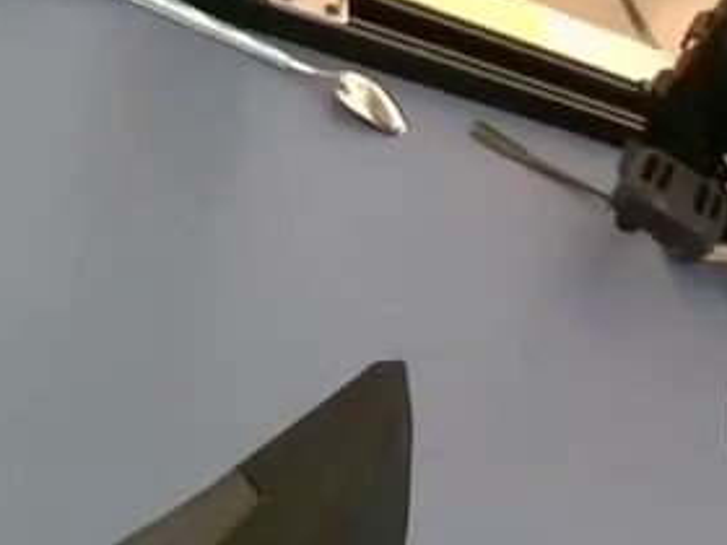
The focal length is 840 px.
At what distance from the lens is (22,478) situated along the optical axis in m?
0.288

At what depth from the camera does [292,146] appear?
1.491ft

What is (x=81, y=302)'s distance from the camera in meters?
0.343

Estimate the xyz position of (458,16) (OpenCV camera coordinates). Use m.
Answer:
(0.068, -0.181, 0.594)

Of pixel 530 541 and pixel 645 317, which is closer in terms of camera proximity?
pixel 530 541

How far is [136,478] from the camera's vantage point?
30.0cm

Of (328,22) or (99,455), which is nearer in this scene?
(99,455)

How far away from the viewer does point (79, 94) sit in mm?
426

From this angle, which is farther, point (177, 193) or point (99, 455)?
point (177, 193)

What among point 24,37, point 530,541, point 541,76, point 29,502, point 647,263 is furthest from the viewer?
point 541,76

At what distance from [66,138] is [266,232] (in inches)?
3.82

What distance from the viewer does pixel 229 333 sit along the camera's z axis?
355 mm

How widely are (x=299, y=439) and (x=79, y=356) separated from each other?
0.261 meters

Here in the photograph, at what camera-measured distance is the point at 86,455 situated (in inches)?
11.81

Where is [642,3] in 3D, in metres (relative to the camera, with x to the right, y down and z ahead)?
(1.077, -1.039, 3.140)

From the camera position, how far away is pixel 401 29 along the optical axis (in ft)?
1.824

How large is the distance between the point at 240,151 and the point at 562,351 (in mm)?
190

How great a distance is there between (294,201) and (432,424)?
13.5 centimetres

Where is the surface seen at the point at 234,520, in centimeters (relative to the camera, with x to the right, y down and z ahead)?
(-1.0, 2.0, 6.9)

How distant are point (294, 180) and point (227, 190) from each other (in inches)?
1.52

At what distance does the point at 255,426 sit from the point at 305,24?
278 millimetres

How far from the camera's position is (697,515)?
1.206 feet

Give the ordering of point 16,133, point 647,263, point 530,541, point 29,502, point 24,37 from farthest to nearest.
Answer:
point 647,263 → point 24,37 → point 16,133 → point 530,541 → point 29,502
